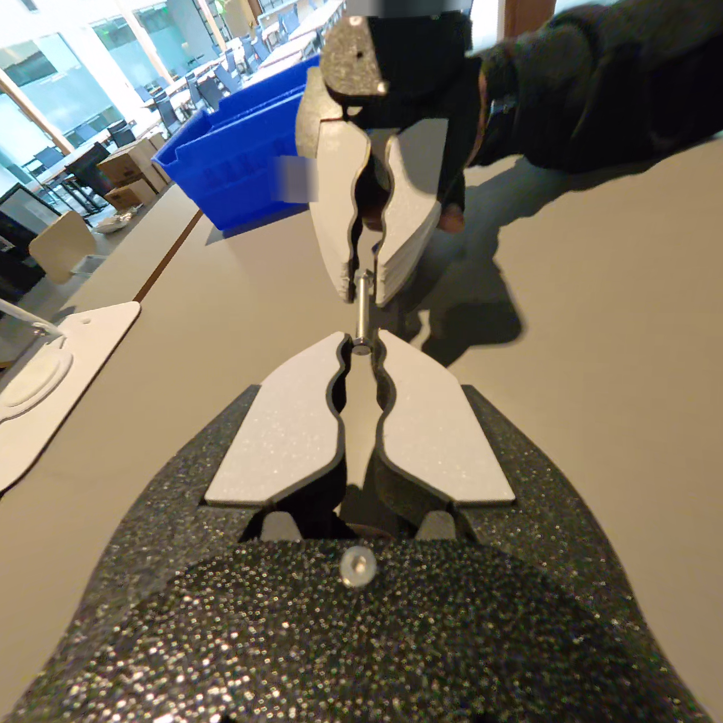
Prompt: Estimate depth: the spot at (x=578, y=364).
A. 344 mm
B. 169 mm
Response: B. 169 mm

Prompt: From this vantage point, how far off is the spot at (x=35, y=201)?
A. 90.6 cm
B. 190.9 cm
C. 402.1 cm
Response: B. 190.9 cm

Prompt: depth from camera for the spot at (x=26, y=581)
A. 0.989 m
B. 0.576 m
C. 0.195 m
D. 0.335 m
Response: C. 0.195 m

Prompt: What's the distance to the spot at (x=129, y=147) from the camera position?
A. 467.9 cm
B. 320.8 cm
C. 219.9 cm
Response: C. 219.9 cm

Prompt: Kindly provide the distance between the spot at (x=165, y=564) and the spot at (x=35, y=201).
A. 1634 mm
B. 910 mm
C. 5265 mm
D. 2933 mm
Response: D. 2933 mm

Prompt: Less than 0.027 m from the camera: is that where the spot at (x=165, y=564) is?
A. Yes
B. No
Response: B. No

